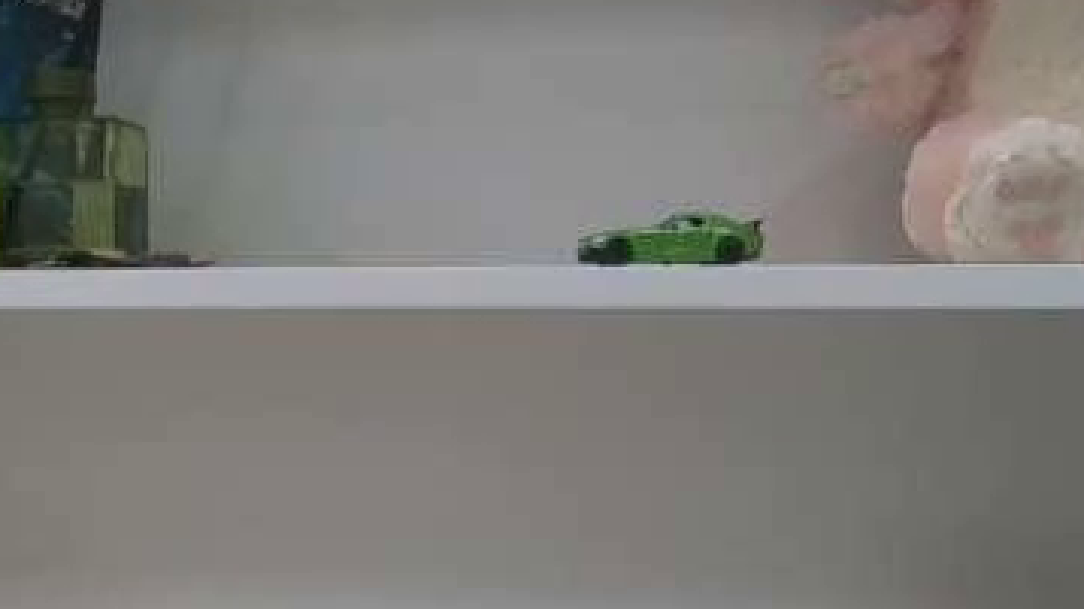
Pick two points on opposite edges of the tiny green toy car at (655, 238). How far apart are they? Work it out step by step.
Actual size ≈ 7.9 cm
Edges: (582, 240), (761, 236)
Apparent size = √((761 - 582)² + (240 - 236)²) = 179 px
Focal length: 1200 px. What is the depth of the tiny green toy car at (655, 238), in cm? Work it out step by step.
Distance from the camera = focal length × actual size / apparent size = 1200 × 7.9 / 179 = 53.0 cm
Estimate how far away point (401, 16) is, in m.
0.752
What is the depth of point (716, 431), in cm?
74.4
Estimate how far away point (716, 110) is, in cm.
72.7
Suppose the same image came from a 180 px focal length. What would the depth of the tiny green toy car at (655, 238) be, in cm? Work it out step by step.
Distance from the camera = focal length × actual size / apparent size = 180 × 7.9 / 179 = 7.9 cm
